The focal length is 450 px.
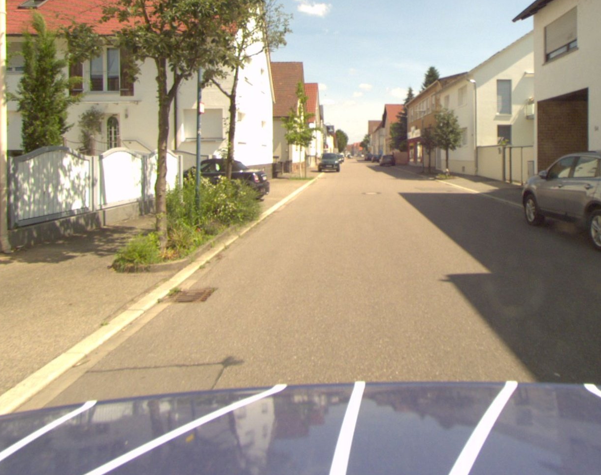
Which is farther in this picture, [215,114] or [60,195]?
[215,114]

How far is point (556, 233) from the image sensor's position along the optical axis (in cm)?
862

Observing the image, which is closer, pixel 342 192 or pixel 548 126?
pixel 548 126

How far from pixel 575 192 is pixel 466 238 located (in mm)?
2096

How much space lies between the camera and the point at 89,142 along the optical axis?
58.2ft

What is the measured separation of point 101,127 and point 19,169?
494 inches

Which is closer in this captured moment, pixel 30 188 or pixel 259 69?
pixel 30 188

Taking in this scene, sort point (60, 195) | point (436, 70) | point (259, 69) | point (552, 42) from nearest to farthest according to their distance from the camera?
point (60, 195)
point (552, 42)
point (259, 69)
point (436, 70)

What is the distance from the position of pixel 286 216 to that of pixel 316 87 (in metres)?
41.3

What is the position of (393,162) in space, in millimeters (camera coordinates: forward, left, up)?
(54280, -11999, 9302)

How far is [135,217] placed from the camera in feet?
36.4

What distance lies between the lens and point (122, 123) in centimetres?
1864

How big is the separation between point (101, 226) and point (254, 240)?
3.15m

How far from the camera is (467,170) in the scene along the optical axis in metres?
28.0

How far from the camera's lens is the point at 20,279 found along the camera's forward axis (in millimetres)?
6699

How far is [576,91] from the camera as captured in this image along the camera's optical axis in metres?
11.8

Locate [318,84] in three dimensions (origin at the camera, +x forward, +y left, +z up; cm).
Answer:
(5048, -244, 1794)

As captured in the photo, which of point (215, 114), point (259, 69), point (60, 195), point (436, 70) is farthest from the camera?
point (436, 70)

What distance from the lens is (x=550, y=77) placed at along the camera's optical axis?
524 inches

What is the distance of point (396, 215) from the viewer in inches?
453

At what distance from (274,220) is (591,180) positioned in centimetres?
755

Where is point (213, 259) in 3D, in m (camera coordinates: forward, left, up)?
(7.65, 1.32, -0.30)

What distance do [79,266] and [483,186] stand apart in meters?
16.3
